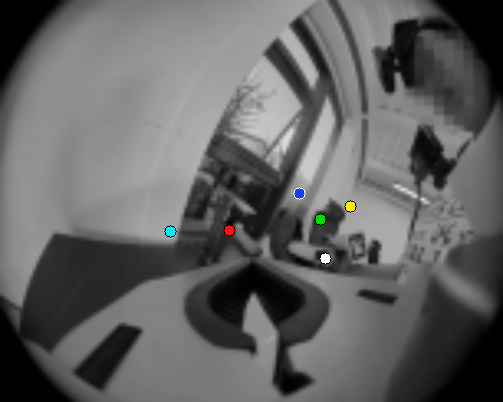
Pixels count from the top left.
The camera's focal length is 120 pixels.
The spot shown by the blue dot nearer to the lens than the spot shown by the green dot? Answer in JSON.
{"result": false}
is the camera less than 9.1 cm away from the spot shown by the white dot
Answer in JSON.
{"result": false}
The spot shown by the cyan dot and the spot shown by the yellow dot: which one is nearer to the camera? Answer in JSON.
{"result": "spot shown by the cyan dot"}
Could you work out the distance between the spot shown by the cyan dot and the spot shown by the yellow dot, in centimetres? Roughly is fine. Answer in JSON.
{"result_cm": 491}
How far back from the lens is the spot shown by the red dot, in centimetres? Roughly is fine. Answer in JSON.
{"result_cm": 26}
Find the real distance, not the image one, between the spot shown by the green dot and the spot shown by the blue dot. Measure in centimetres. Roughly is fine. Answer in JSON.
{"result_cm": 76}
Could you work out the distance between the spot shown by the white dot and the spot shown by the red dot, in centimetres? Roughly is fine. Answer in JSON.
{"result_cm": 21}
